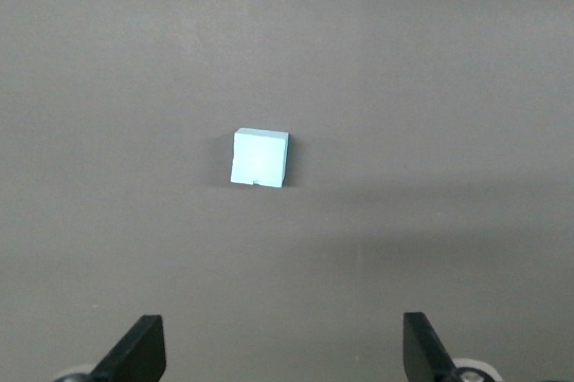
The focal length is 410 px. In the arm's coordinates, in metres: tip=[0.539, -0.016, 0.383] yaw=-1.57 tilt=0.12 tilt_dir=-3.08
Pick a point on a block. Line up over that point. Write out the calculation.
Block: at (259, 149)
Where the gripper would land: (301, 172)
Error right in the picture ≈ -0.046 m
Error up in the picture ≈ 0.039 m
Picture right, in the arm's axes = (cos(yaw), sin(yaw)) = (cos(-1.57), sin(-1.57)) = (0.001, -1.000)
Picture up, in the arm's axes = (-sin(yaw), cos(yaw)) = (1.000, 0.001)
Move = error right × picture right + error up × picture up = -0.046 × (0.001, -1.000) + 0.039 × (1.000, 0.001) = (0.039, 0.046) m
New position = tip + move = (0.539, -0.016) + (0.039, 0.046) = (0.578, 0.030) m
Distance to move = √(0.039² + 0.046²) = 0.060 m
Already lined up (within 0.02 m)? 0.060 ≥ 0.02, so no
